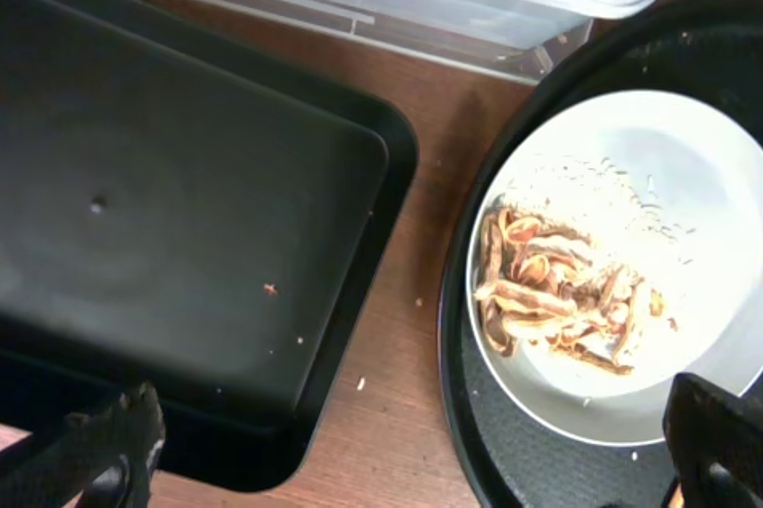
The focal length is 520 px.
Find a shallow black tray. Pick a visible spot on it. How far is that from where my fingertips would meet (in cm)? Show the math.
Where the fingertips would meet: at (413, 405), depth ≈ 9.5 cm
Shallow black tray: at (148, 173), depth ≈ 25.5 cm
Forward = object depth − fingertip depth = 25.5 − 9.5 = 16.0 cm
Right of the fingertips ≈ -13.2 cm
Down from the fingertips ≈ -5.7 cm
Straight-line distance = √(forward² + right² + down²) = √(16.0² + (-13.2)² + (-5.7)²) = 21.5 cm
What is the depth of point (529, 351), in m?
0.28
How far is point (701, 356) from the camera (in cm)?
29.9
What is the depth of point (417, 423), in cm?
28.4
